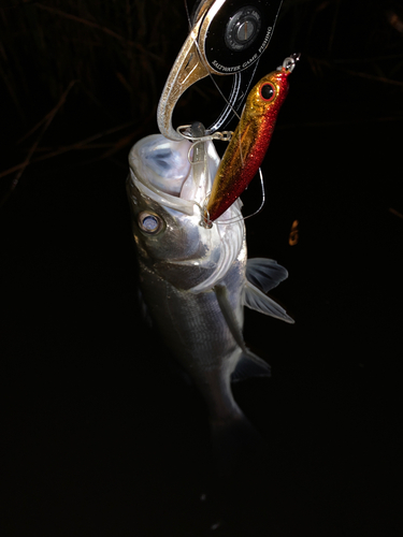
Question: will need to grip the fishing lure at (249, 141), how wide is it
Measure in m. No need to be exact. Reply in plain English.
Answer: To grasp the fishing lure at (249, 141), the gripper must open about 0.02 m.

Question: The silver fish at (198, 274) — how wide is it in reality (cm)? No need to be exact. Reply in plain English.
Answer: The silver fish at (198, 274) is roughly 11 cm across.

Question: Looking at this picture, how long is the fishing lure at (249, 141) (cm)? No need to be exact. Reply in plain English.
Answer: The true length of the fishing lure at (249, 141), not its pixel size, is 9 cm.

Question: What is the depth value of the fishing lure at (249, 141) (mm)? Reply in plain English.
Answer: The fishing lure at (249, 141) appears at a camera distance of 227 mm.

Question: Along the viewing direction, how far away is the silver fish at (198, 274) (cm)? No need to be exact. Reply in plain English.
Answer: The silver fish at (198, 274) has a depth from the camera of 35 cm.

